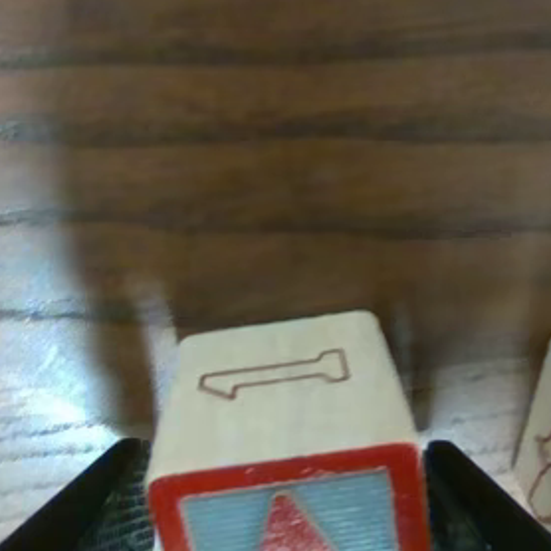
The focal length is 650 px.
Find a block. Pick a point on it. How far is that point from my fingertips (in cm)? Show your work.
Where the fingertips would meet: at (273, 472), depth ≈ 9.5 cm
Block: at (286, 484), depth ≈ 6.8 cm
Ahead = object depth - fingertip depth = 6.8 - 9.5 = -2.7 cm
Right of the fingertips ≈ 0.2 cm
Down from the fingertips ≈ -0.8 cm
Total distance = √(ahead² + right² + down²) = √((-2.7)² + 0.2² + (-0.8)²) = 2.8 cm
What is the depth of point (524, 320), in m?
0.10
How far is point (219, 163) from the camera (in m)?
0.09
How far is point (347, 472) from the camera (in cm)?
6.8
